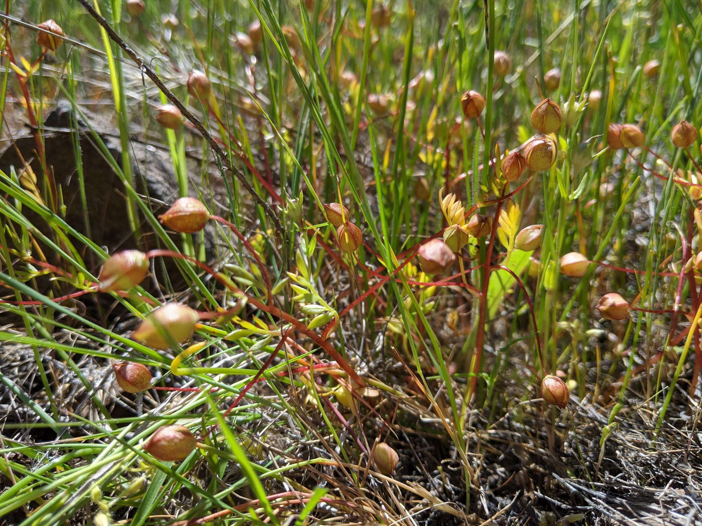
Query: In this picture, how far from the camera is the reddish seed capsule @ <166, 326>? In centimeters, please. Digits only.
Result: 7.0
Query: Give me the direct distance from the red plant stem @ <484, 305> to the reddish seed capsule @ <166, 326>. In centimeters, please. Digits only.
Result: 5.5
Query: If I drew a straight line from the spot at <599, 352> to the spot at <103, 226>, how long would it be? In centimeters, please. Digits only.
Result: 11.8
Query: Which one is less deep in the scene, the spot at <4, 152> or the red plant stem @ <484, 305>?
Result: red plant stem @ <484, 305>
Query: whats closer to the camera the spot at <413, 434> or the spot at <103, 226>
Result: spot at <413, 434>
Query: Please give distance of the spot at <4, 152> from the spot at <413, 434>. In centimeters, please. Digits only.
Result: 11.6
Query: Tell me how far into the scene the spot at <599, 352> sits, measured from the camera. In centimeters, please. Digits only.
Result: 12.7
